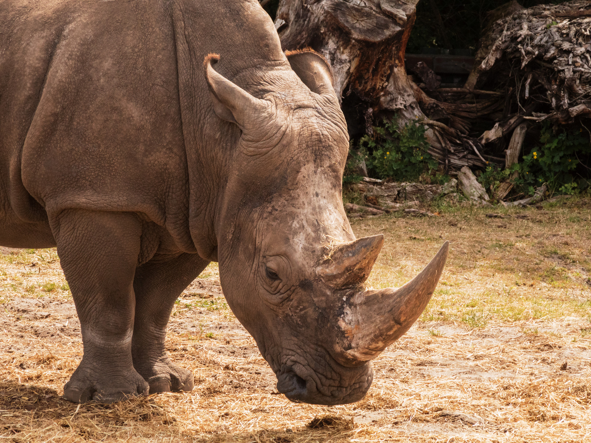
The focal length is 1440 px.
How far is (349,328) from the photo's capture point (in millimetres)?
5759

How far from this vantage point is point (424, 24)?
26367 mm

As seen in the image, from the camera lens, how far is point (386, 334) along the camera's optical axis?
18.6 ft

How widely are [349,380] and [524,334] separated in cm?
503

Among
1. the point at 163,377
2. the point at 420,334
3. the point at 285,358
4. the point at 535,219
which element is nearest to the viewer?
the point at 285,358

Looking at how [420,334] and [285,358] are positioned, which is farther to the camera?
[420,334]

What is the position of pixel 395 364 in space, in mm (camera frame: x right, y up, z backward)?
(658, -941, -9494)

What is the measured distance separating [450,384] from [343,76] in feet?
38.7

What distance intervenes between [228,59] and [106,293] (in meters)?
1.30

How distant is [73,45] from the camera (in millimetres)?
6962

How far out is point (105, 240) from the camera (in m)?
6.94

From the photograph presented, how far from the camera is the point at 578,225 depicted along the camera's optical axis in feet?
60.4

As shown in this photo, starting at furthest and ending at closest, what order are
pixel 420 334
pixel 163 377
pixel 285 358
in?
pixel 420 334, pixel 163 377, pixel 285 358

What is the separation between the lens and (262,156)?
6461 mm

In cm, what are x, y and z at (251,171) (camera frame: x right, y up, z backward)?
(-20, 23, -654)

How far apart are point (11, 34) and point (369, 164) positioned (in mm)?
15552

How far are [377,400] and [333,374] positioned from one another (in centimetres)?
201

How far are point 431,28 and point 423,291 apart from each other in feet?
70.4

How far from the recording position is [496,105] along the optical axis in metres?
23.9

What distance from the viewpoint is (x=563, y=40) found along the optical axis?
21.1 metres

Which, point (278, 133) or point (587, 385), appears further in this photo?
point (587, 385)

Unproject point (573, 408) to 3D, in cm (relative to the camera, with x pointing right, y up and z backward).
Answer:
(149, -100, -774)

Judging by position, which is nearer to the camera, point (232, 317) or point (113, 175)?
point (113, 175)
